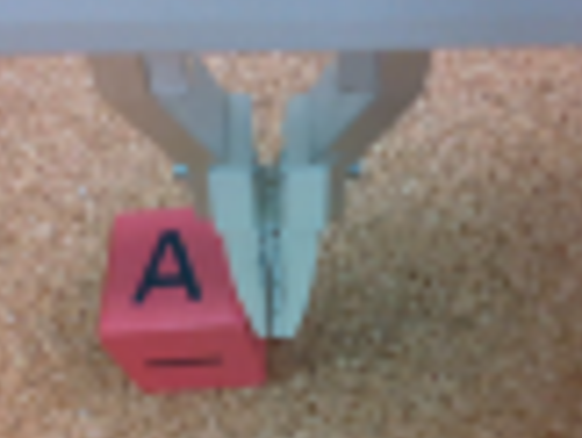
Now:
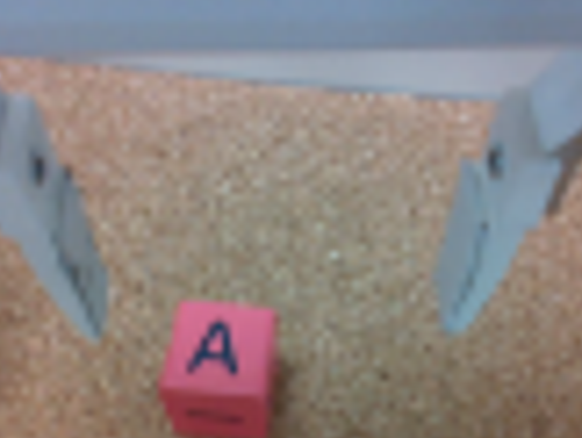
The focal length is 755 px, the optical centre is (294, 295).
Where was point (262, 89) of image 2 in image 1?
out of view
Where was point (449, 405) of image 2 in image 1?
[502, 299]
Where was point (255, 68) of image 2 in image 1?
out of view
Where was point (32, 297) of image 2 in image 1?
out of view
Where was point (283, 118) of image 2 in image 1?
out of view
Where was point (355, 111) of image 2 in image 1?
out of view
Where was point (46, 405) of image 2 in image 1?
out of view
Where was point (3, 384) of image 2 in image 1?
out of view
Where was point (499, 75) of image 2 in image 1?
out of view
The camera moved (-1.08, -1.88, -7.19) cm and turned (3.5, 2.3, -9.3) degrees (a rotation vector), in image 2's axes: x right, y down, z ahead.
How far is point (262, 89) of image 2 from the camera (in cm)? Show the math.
Same point in image 1: out of view, so can't triangulate
Depth ~ 38.9 cm
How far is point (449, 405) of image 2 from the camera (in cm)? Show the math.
Same point in image 1: (502, 299)
Lens distortion: small
Without the rotation = (502, 299) rotated by (-3.5, -2.3, 9.3) degrees = (463, 376)
Disparity in y = 376 - 405 = -29 px
Pixels from centre = 376 - 295 = 81 px
Depth = (focal length * move down - pixels from centre * move ahead) / disparity = (755 * (-1.88) - 81 * (-7.19)) / (-29) = (-1419.4 - (-582.39)) / (-29) = -837.01 / (-29) = 28.9 cm
